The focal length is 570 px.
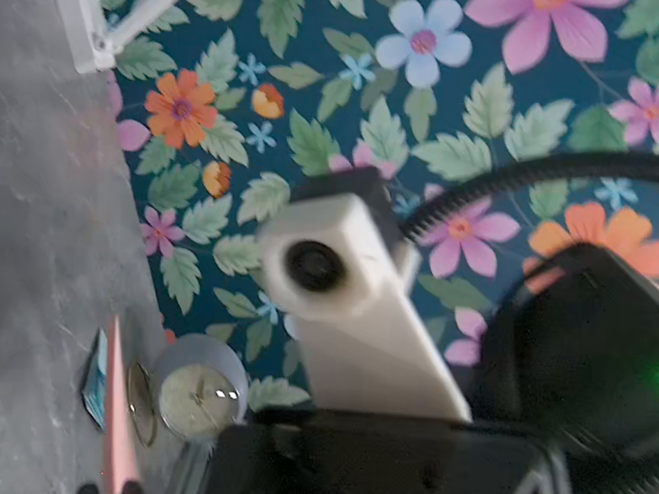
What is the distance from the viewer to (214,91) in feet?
2.176

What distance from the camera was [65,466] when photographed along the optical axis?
348mm

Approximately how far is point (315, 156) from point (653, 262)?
1.098 ft

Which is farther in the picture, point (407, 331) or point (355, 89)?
point (355, 89)

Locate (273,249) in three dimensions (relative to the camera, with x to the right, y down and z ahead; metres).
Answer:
(-0.018, 0.001, 0.182)

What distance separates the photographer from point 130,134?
663mm

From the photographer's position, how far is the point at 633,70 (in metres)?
0.680

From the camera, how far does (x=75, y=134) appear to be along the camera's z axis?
0.458 m

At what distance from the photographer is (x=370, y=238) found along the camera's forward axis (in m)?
0.177

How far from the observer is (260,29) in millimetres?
655

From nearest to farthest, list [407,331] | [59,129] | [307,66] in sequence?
[407,331] < [59,129] < [307,66]

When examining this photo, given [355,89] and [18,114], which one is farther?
[355,89]

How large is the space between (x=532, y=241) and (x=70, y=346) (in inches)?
19.84

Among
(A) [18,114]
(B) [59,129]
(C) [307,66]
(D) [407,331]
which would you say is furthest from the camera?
(C) [307,66]

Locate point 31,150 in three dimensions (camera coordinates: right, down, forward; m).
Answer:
(-0.213, -0.065, 0.368)

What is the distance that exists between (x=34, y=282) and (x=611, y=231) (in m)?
0.581

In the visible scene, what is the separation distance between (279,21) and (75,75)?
10.34 inches

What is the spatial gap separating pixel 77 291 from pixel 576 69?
1.775ft

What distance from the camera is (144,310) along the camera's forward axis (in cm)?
57.0

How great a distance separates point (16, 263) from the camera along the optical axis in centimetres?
32.3

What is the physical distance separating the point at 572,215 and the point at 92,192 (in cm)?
49.3

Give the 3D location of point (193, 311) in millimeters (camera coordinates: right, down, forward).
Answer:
(-168, 77, 703)
